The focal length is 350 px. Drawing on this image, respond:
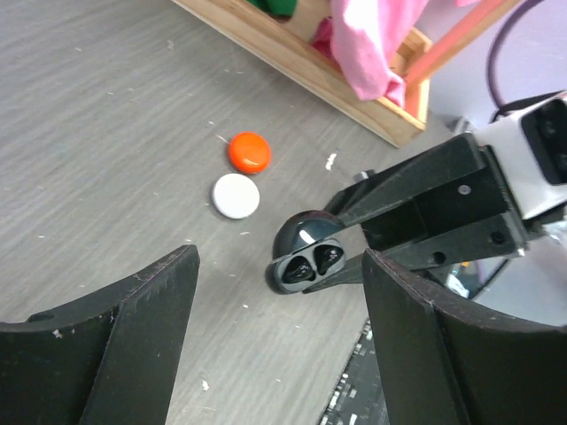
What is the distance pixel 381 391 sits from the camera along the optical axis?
0.379 m

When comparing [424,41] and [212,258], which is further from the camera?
[424,41]

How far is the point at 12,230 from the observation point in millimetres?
277

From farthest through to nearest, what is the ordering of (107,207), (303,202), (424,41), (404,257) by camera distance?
(424,41) > (303,202) > (107,207) > (404,257)

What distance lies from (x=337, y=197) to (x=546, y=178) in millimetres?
124

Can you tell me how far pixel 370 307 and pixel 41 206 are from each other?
0.291 m

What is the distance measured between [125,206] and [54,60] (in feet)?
0.550

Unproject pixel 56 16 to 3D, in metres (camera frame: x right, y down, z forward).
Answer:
(-0.238, -0.207, 0.359)

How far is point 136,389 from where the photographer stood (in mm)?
87

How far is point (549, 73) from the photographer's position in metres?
0.572

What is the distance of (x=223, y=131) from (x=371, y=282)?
1.040 ft

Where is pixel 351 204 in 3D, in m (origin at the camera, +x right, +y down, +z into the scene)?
(0.044, -0.006, 0.228)

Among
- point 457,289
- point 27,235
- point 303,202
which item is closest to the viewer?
point 27,235

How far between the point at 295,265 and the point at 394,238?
9.4cm

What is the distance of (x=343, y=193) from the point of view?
25.7 cm

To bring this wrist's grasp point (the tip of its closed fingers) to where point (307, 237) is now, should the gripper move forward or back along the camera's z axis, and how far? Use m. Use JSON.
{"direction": "forward", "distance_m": 0.028}

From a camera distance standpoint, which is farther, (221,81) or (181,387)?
(221,81)

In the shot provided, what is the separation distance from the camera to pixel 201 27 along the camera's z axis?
1.467 feet

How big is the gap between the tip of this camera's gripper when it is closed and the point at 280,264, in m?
0.032

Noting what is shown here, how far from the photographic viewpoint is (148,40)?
40.2 centimetres

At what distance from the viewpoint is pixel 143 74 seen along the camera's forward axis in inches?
15.06

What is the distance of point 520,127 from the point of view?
189 mm

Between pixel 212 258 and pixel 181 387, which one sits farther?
pixel 212 258

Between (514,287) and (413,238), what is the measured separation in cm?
45.6

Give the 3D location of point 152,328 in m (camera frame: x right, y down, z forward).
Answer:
(-0.037, 0.032, 0.096)

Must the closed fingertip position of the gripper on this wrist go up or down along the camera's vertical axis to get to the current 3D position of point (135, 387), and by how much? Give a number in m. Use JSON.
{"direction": "down", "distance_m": 0.027}

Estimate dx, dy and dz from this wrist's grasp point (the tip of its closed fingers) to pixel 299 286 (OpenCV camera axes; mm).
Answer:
(11, 22, 37)
